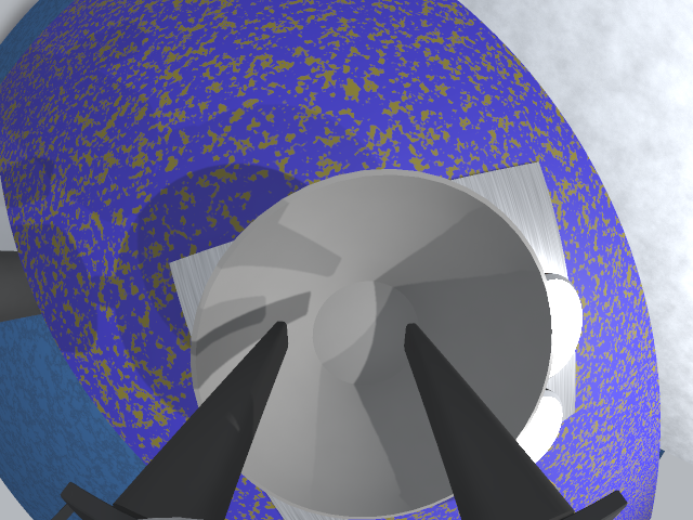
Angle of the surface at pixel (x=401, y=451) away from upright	32 deg
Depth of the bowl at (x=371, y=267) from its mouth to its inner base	8.1 centimeters
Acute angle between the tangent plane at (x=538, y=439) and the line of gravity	90 deg
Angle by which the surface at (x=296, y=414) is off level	56 deg
